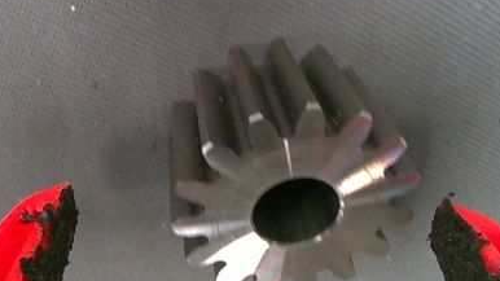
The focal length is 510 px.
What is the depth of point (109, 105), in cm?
10.3
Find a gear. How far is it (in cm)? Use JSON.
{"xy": [292, 175], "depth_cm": 8.3}
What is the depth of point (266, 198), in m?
0.091
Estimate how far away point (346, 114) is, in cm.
8.0
